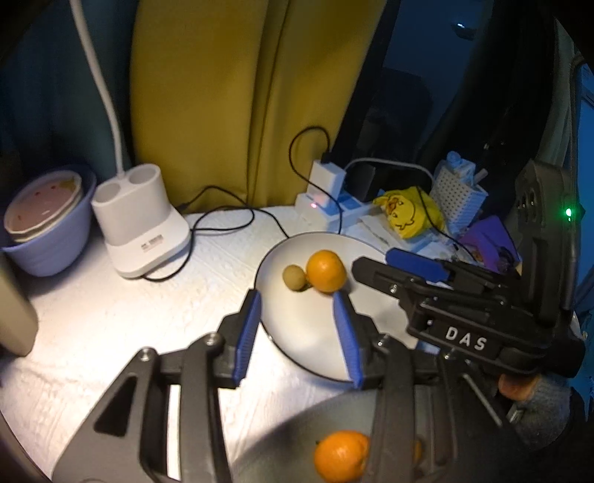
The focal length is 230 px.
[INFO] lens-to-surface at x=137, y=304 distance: 0.176 m
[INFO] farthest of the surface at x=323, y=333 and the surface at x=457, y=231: the surface at x=457, y=231
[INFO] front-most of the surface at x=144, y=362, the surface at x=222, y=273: the surface at x=144, y=362
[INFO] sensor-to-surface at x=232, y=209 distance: 0.320 m
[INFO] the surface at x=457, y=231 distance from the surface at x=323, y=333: 0.370 m
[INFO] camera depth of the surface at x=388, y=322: 0.219 m
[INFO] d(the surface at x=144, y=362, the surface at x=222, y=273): 0.177 m
